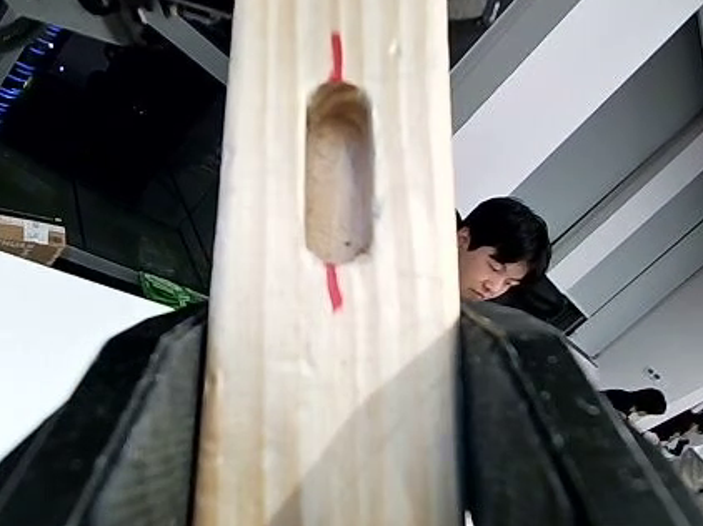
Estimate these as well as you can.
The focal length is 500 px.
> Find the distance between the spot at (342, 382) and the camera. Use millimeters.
78
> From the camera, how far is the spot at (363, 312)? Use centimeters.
8.1
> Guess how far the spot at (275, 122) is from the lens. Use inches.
3.5
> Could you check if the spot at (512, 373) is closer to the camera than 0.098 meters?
Yes.
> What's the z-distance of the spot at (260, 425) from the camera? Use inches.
2.9
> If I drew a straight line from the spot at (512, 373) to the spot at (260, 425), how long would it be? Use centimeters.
3.7
